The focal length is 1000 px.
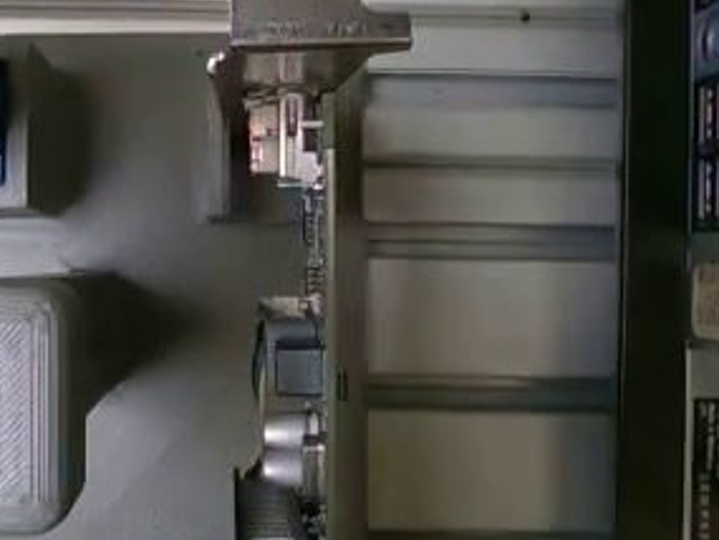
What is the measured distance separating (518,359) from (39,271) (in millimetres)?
124

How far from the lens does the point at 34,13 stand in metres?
0.247

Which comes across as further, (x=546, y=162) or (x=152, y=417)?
(x=546, y=162)

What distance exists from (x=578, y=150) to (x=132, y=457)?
13.8 centimetres

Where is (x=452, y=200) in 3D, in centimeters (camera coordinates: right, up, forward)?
(2.3, 1.8, 26.2)

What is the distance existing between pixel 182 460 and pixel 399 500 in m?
0.056

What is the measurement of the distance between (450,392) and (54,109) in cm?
12.2

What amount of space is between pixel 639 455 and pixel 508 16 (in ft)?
0.373

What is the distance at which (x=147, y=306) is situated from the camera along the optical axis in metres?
0.244

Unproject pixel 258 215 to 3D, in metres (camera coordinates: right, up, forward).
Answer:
(-0.024, 0.013, 0.231)

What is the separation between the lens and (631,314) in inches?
9.85

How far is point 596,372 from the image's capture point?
0.266 meters

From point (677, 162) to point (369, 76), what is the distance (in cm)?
7.7

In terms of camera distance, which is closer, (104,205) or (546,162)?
(104,205)

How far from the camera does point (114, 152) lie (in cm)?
24.3

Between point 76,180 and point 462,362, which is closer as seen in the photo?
point 76,180

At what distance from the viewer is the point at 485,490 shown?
0.862 ft

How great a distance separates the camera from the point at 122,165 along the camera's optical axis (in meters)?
0.243

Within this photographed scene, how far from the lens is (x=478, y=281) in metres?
0.263

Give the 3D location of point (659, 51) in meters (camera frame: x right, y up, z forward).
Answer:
(0.071, 0.053, 0.249)

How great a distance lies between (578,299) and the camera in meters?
0.266
